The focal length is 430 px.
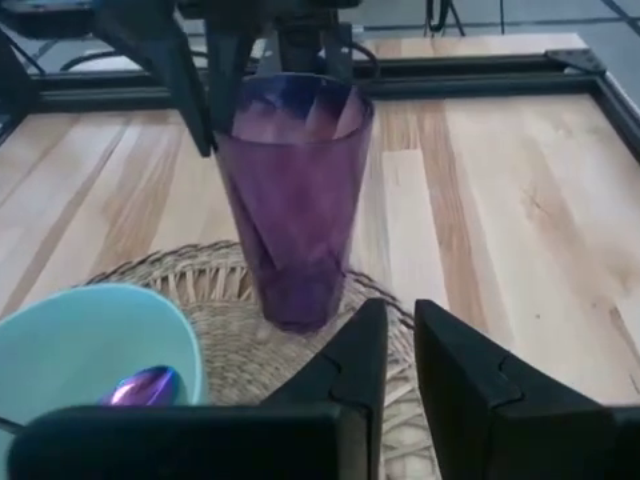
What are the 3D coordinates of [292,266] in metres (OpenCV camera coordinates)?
(-0.016, 0.016, 0.272)

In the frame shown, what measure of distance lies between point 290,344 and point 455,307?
5.15 inches

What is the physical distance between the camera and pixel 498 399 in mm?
58

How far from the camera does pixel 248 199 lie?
9.51 inches

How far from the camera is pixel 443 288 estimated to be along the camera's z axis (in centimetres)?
34.5

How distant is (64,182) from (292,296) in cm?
33.7

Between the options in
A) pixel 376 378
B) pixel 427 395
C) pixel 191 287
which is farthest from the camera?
pixel 191 287

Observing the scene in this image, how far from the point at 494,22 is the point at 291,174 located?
2.907 meters

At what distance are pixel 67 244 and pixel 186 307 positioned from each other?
156 millimetres

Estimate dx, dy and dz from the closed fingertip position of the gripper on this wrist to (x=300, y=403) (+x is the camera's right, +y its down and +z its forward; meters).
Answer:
(-0.023, 0.003, -0.049)

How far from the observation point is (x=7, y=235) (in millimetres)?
439

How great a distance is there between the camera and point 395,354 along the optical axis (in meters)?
0.306

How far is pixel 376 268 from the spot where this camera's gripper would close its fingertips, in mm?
259

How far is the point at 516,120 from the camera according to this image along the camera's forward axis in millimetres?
489

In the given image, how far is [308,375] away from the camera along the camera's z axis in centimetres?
6.7

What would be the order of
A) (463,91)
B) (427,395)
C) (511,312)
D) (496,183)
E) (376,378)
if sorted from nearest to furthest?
(376,378), (427,395), (511,312), (496,183), (463,91)

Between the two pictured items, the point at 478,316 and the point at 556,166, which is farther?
the point at 556,166

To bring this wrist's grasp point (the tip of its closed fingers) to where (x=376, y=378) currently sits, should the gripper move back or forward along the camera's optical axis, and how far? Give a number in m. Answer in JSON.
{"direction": "back", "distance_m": 0.040}

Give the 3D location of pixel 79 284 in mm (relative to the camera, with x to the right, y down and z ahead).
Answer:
(-203, 38, 385)

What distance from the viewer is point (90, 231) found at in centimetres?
43.3

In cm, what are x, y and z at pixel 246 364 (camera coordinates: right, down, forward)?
(-5.2, 8.9, 31.2)

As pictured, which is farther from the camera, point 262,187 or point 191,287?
point 191,287

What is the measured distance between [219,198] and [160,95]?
8.23 inches

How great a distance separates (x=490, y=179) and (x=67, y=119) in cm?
52.3

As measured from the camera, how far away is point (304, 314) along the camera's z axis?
0.308 meters

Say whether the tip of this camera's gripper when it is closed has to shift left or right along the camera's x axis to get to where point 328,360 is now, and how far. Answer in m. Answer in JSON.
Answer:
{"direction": "left", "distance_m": 0.019}

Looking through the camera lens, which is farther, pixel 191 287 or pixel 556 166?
pixel 556 166
